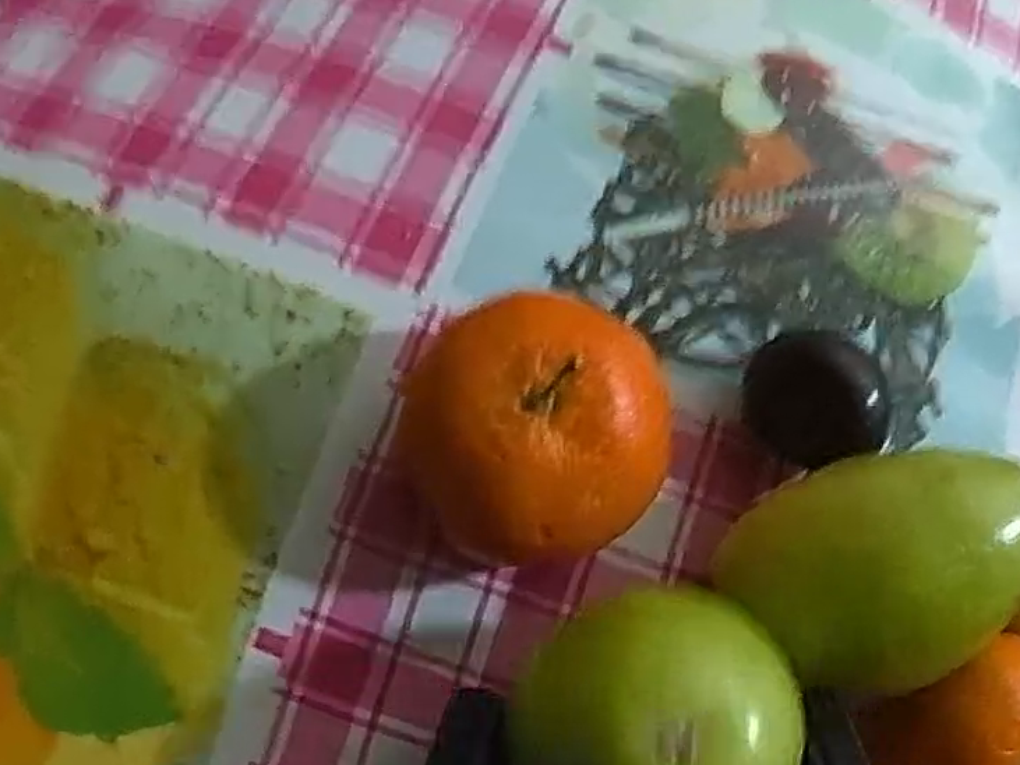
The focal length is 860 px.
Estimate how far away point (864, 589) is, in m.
0.117
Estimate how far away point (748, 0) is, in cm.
17.2
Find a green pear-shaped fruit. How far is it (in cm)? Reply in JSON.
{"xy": [881, 571], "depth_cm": 11.7}
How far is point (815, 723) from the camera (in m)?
0.111
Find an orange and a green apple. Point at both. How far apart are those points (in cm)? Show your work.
Orange: pixel (532, 432), depth ≈ 11.0 cm
Green apple: pixel (656, 728), depth ≈ 9.7 cm
Gap in the image plane ≈ 3.8 cm
Depth gap = 11.0 − 9.7 = 1.3 cm
Straight-line distance = √(gap in the image plane² + depth gap²) = √(3.8² + 1.3²) = 4.0 cm
